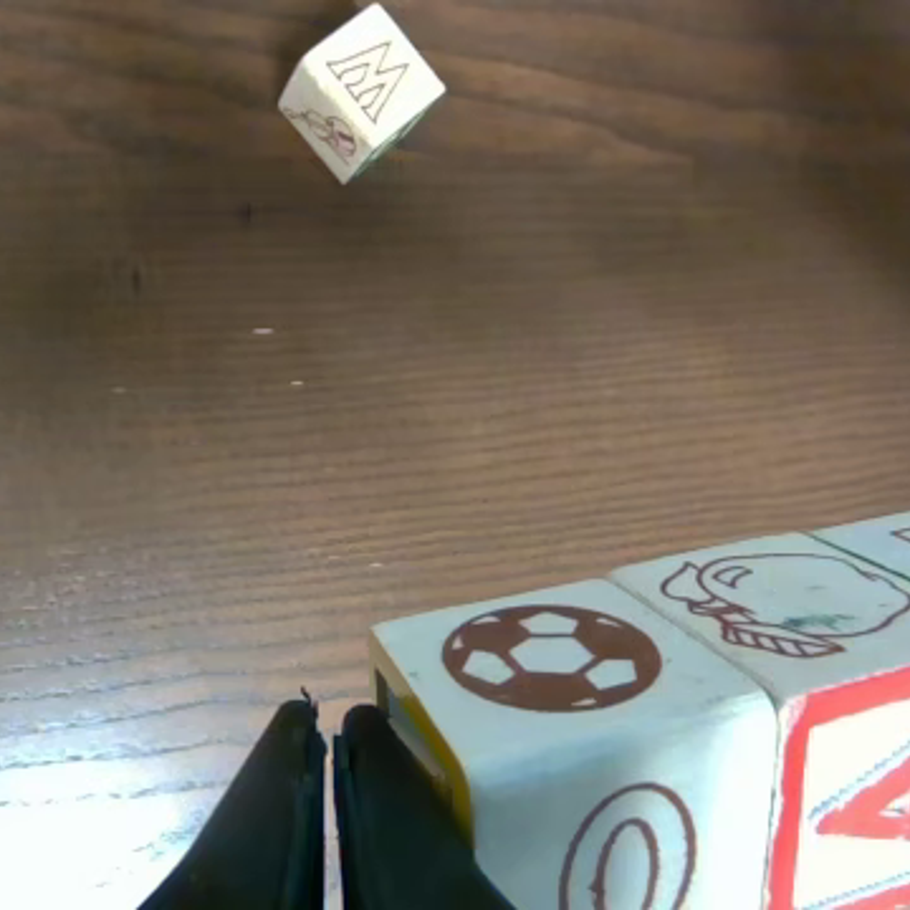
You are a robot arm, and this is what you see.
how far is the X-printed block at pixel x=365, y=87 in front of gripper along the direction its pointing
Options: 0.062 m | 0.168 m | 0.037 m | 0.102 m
0.168 m
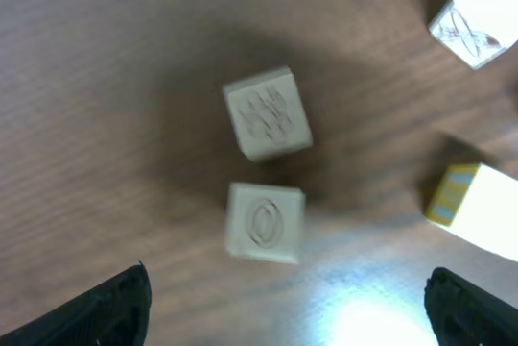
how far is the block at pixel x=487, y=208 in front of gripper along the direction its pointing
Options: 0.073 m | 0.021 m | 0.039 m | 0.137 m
0.039 m
